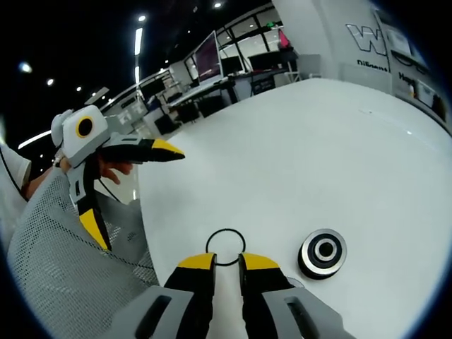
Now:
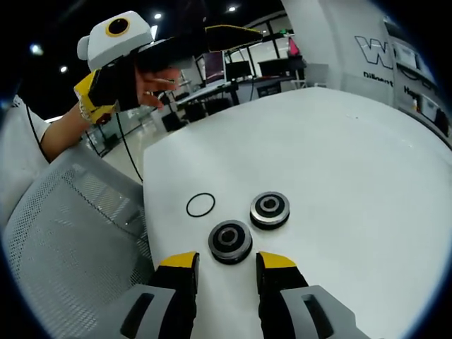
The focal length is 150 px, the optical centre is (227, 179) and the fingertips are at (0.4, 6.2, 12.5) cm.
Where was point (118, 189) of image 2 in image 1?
[107, 220]
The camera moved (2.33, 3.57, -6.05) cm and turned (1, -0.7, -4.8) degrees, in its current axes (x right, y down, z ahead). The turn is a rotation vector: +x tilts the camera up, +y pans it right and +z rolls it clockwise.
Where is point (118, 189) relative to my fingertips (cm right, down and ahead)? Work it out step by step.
In image 1: (107, 220)
Lens distortion: too large to triangulate
Depth ≈ 24.2 cm
Right of the camera ≈ -22.0 cm
Down from the camera ≈ 2.1 cm
Offset = (right, down, depth) − fingertips = (-22.0, 2.1, 24.2) − (0.4, 6.2, 12.5) = (-22.4, -4.1, 11.7) cm
Between the fingers? no
